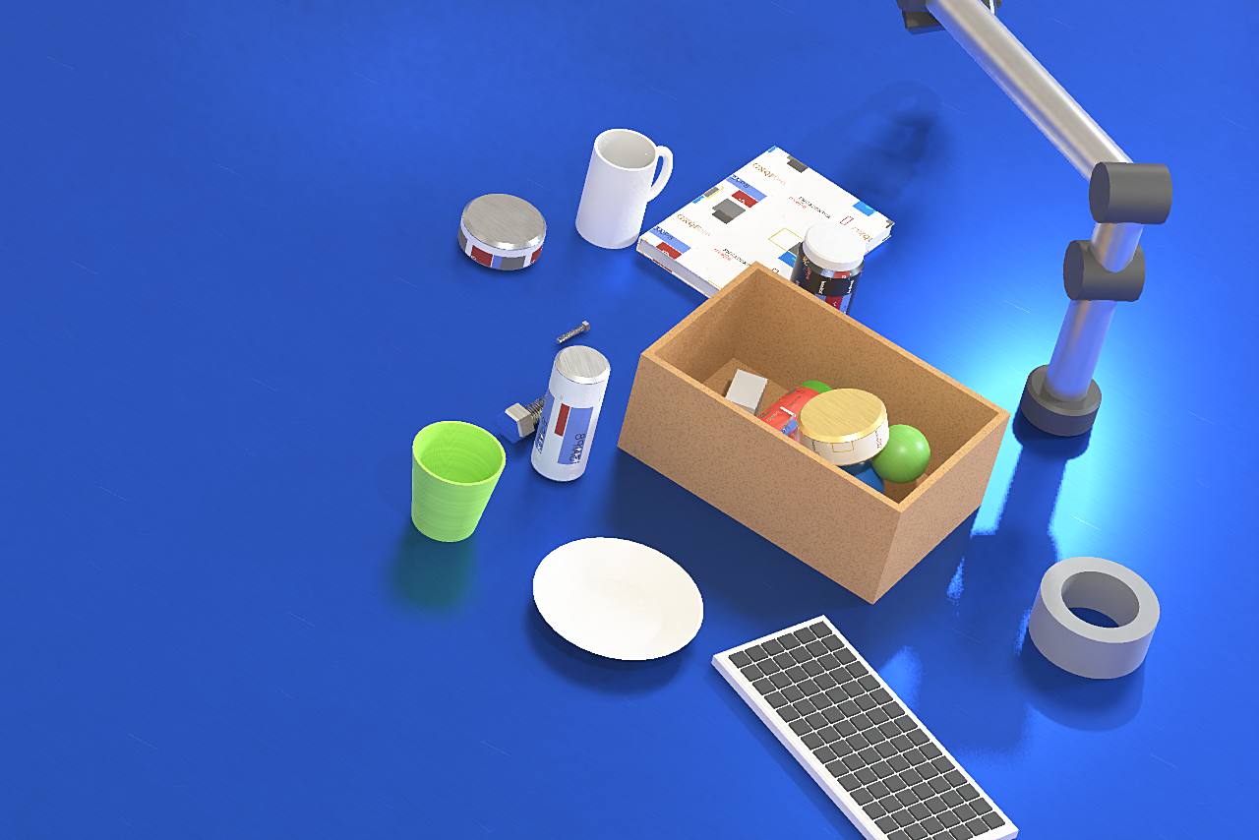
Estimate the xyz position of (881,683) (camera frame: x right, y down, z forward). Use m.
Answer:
(0.233, 0.243, 4.701)

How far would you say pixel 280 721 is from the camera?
14.874 ft

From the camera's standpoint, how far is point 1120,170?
15.906 ft

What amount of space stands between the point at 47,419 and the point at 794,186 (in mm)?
879

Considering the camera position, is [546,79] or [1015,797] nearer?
[1015,797]

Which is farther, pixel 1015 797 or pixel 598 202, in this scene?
pixel 598 202

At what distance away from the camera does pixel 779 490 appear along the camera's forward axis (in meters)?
4.797

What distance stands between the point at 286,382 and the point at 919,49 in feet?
3.104

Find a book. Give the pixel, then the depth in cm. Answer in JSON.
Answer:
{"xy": [755, 222], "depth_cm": 516.3}

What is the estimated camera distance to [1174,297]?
523.4 centimetres

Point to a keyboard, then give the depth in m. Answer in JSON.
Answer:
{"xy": [859, 738], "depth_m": 4.636}

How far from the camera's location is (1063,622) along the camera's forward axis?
4760 millimetres

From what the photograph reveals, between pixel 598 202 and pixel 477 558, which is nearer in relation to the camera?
pixel 477 558

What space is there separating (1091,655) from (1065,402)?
0.350 metres

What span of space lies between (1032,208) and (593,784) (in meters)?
1.031

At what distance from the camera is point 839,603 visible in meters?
4.791

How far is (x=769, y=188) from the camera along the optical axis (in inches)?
205.08

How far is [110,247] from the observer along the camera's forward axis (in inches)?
195.61

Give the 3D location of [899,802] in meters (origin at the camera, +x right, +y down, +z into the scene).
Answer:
(0.244, 0.345, 4.589)
